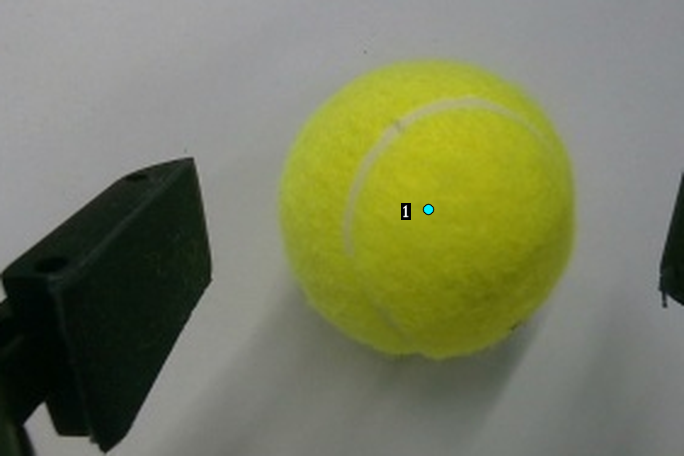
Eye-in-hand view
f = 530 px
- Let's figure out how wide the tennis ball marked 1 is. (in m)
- 0.059 m
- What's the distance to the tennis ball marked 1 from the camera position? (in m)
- 0.090 m
